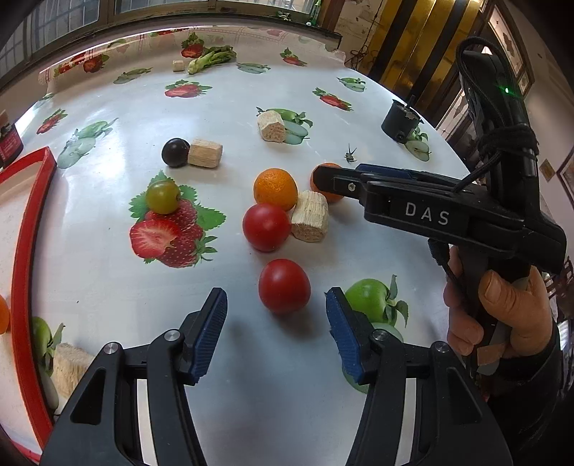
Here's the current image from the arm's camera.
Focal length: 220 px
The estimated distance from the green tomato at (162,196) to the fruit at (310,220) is 107 mm.
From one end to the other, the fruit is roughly 40 mm.
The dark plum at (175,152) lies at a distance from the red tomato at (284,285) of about 142 mm.
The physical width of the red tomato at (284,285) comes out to 30 mm.
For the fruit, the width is 28 mm.
